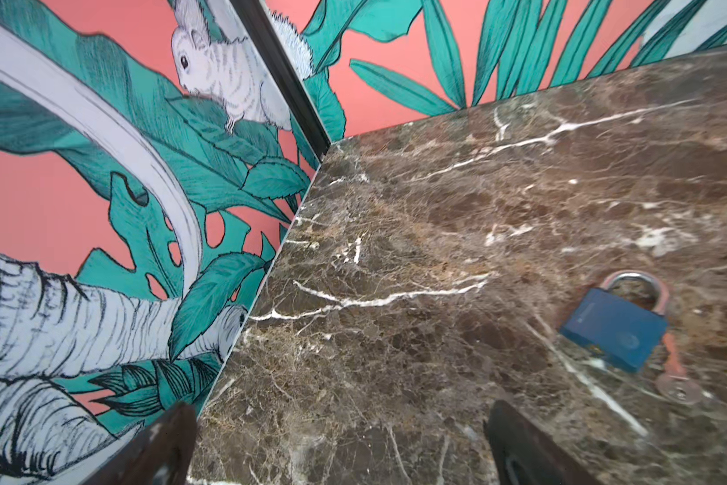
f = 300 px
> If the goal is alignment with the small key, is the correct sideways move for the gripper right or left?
right
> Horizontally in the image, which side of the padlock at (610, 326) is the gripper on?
left
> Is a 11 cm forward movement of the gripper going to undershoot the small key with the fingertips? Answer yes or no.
no
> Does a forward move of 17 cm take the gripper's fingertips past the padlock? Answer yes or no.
yes
